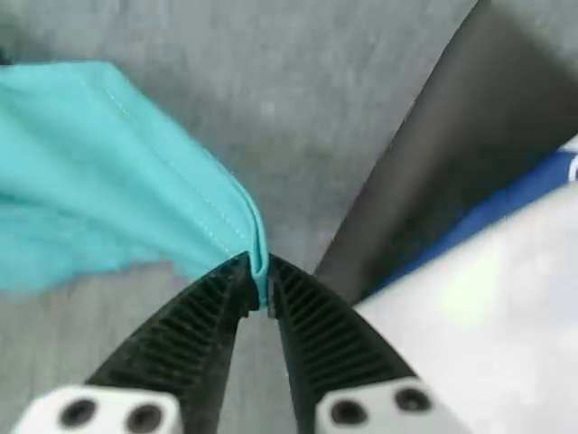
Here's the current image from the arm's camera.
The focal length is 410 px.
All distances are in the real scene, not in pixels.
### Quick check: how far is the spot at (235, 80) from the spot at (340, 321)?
112 millimeters

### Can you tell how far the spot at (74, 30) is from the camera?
161 millimeters

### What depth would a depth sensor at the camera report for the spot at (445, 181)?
156 millimeters

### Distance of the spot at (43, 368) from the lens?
216 millimeters

